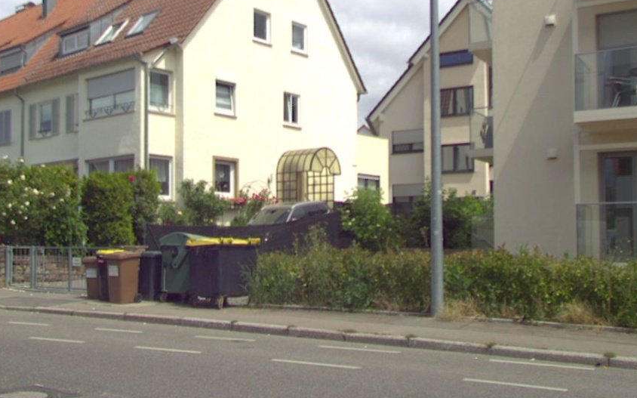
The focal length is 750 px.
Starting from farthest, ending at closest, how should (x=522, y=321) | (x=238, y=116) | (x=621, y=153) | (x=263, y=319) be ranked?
(x=238, y=116)
(x=621, y=153)
(x=263, y=319)
(x=522, y=321)

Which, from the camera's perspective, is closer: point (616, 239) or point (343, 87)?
point (616, 239)

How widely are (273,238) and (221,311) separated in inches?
250

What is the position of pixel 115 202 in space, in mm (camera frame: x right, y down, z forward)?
(-6064, 82, 21971)

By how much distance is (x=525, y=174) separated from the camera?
16654mm

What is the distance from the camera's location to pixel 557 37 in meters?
16.5

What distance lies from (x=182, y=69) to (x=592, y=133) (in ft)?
47.2

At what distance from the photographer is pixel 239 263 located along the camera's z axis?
14.5 meters

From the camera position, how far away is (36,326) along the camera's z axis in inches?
496

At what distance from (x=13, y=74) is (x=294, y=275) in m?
24.7

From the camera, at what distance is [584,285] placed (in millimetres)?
11985

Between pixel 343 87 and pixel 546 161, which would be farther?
pixel 343 87

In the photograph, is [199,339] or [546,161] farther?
[546,161]

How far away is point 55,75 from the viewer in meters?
30.1

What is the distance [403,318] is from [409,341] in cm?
194

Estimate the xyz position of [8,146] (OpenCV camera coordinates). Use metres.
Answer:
(-13.94, -2.28, 32.51)

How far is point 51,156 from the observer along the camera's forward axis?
30456mm

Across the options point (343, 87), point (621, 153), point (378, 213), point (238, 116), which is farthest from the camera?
point (343, 87)

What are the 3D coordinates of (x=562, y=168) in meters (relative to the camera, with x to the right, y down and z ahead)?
(4.97, -0.61, 16.31)

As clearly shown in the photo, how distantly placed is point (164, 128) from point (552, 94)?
1352 cm

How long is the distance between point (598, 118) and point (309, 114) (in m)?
17.7

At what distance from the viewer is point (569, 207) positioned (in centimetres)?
1623

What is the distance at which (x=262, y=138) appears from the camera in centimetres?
2890
